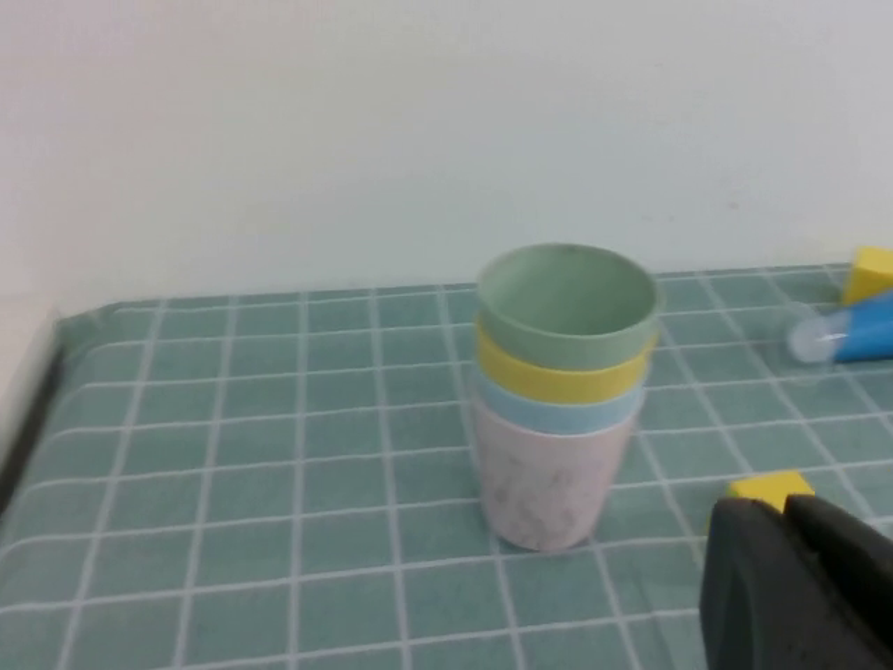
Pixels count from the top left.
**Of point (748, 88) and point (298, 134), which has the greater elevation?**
point (748, 88)

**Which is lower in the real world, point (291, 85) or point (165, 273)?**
point (165, 273)

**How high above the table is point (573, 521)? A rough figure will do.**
~3 centimeters

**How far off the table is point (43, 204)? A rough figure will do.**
~8 centimeters

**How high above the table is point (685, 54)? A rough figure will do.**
~17 centimeters

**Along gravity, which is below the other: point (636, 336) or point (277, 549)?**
point (277, 549)

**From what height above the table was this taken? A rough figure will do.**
~32 centimeters

